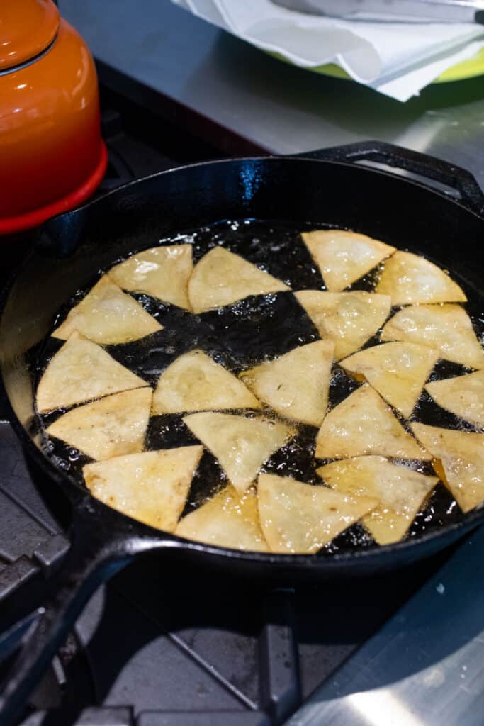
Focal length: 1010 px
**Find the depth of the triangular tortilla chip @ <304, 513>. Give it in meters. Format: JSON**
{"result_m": 0.634}

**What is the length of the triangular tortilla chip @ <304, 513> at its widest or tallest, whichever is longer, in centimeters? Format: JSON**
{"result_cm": 7.3}

